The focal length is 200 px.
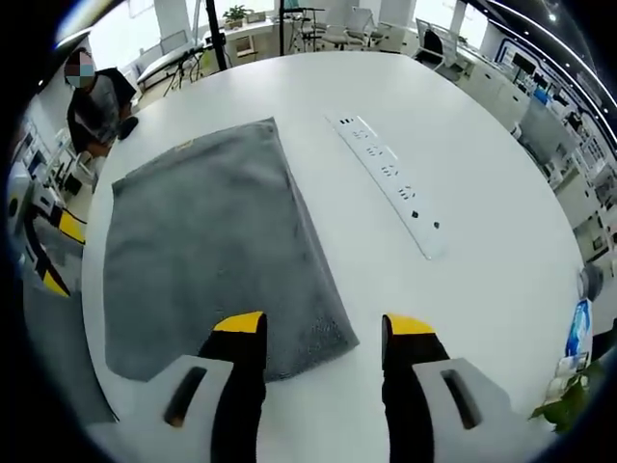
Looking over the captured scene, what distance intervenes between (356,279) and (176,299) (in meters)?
0.201

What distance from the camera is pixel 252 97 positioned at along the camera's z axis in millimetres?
365

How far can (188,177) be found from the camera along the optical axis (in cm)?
25.9

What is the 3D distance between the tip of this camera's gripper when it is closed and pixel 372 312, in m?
0.077

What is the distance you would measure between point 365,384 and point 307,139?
32.6cm

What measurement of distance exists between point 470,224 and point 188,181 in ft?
1.359

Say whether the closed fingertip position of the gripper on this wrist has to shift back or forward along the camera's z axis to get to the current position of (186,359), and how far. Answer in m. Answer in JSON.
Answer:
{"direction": "back", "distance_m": 0.074}

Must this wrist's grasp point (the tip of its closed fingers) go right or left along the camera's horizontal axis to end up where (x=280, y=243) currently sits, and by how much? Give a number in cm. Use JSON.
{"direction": "left", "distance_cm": 5.0}

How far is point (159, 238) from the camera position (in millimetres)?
212

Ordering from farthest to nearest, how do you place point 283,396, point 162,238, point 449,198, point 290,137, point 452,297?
point 290,137, point 449,198, point 162,238, point 452,297, point 283,396

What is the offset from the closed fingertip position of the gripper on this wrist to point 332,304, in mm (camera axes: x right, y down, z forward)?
(4, 22, 58)

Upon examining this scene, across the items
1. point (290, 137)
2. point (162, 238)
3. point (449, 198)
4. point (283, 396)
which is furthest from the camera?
point (290, 137)

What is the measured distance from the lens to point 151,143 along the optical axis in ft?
1.030

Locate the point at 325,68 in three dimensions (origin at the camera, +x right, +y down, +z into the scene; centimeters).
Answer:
(2.6, -44.2, 45.2)

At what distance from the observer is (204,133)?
0.310m

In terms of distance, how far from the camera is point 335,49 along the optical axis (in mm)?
2068

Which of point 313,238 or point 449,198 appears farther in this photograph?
point 449,198

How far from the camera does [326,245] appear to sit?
0.706 feet

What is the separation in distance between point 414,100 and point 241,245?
476mm

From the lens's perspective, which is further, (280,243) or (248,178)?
(248,178)

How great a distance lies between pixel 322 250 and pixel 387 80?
19.82 inches

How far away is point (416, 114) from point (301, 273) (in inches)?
15.38

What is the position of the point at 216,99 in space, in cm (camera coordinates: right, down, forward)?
(-23.7, -29.5, 37.5)

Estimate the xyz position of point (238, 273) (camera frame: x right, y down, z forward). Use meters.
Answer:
(-0.081, 0.051, 0.197)

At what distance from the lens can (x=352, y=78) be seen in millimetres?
417

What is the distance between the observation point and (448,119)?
0.353m

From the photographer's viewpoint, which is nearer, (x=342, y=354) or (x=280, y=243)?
(x=342, y=354)
